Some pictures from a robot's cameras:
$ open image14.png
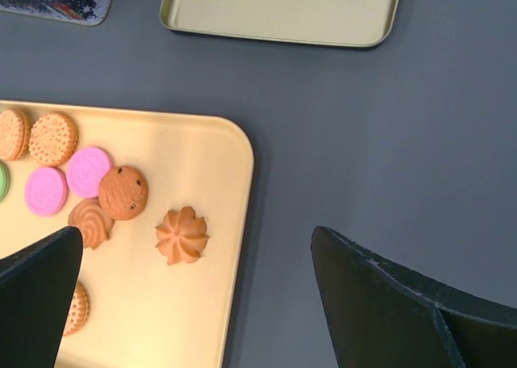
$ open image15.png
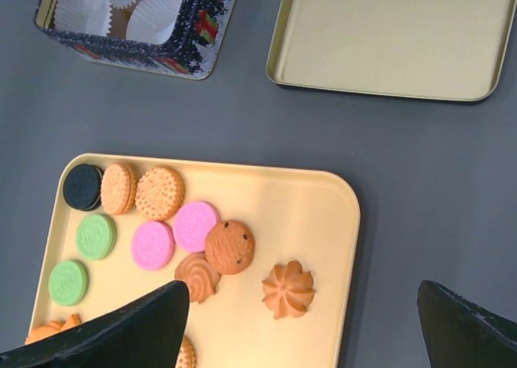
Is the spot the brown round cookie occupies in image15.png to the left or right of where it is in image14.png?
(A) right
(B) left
A
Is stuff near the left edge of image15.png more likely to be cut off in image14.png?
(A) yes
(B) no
A
